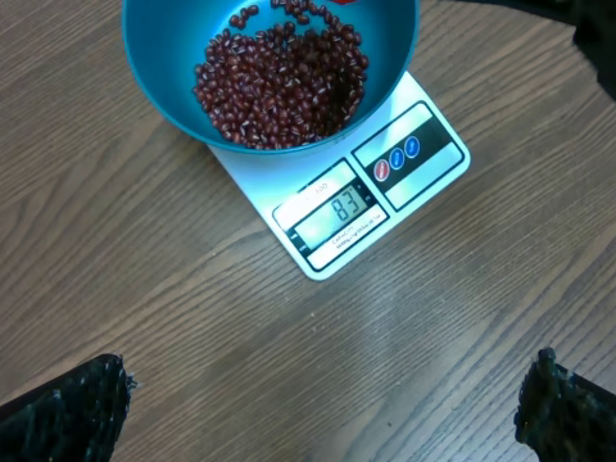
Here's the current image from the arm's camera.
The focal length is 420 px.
In the wrist camera's image, what's the vertical gap between the blue bowl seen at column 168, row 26 and the gripper's pointing direction? [metres] -> 0.074 up
Check whether the blue bowl lies right of the TCP. -> No.
How far are the gripper fingertips from the white scale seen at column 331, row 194? [metres] Leave out the unit. -> 0.216
what's the forward distance to the blue bowl from the fingertips along the approach axis
[metres] Leave out the unit. -> 0.226
